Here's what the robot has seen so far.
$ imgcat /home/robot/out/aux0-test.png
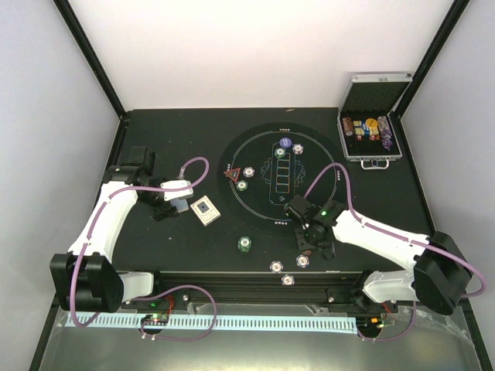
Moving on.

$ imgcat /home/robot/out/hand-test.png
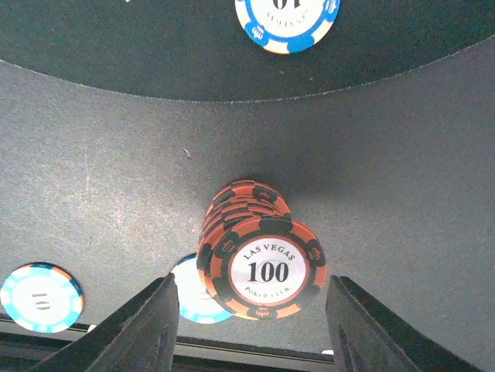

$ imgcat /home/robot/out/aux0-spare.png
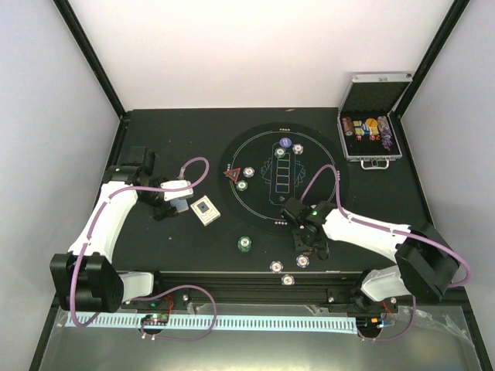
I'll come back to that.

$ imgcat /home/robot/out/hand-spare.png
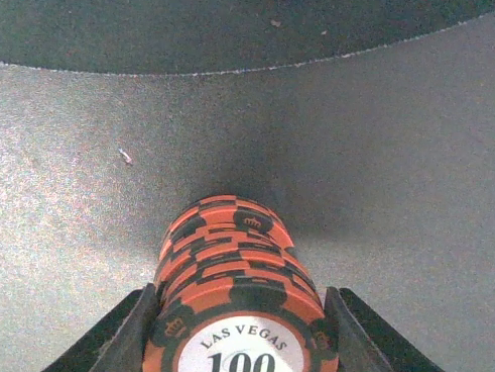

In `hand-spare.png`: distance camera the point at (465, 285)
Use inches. The z-distance from the camera to the point at (465, 285) is 5.3 inches.
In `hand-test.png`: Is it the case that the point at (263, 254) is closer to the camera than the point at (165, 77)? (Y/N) Y.
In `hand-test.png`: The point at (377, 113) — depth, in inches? The point at (377, 113) has a depth from the camera of 5.1 inches.
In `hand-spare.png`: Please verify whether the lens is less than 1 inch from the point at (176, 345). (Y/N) N.
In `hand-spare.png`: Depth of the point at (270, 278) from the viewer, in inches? Looking through the camera, the point at (270, 278) is about 3.1 inches away.
